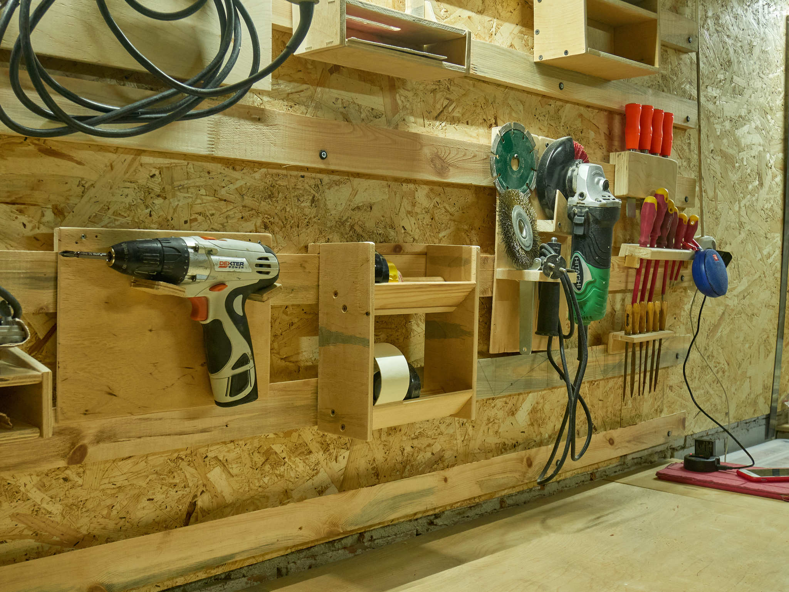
I'm wondering whether the wooden shelf box at pixel 405,298 is less wide than 0.1 meters.
A: Yes
B: No
Answer: B
Depth estimate for the cordless drill at pixel 208,296, please.
A: 1.99 meters
B: 0.74 meters
C: 1.22 meters
Answer: C
How long is the green and black angle grinder at pixel 582,220 please?
A: 0.51 meters
B: 0.27 meters
C: 0.14 meters
Answer: B
how far the cordless drill at pixel 208,296 from the green and black angle grinder at pixel 582,220
A: 0.17 meters
B: 0.33 meters
C: 0.09 meters
D: 0.63 meters
Answer: D
Okay, the green and black angle grinder at pixel 582,220 versus the wooden shelf box at pixel 405,298: which one's closer to the camera?
A: the green and black angle grinder
B: the wooden shelf box
Answer: B
